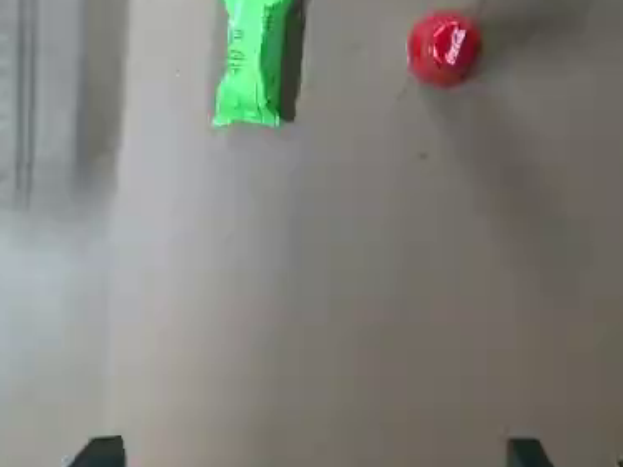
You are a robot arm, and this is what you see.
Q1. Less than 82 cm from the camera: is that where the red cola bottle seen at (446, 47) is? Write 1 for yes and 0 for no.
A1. 1

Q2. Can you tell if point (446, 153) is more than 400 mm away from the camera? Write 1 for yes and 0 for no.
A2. 1

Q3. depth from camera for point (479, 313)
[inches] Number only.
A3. 22.7

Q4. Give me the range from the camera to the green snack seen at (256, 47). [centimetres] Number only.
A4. 50.9

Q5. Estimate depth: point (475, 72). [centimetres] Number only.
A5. 52.6

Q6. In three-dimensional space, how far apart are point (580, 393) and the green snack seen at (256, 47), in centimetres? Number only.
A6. 42.2

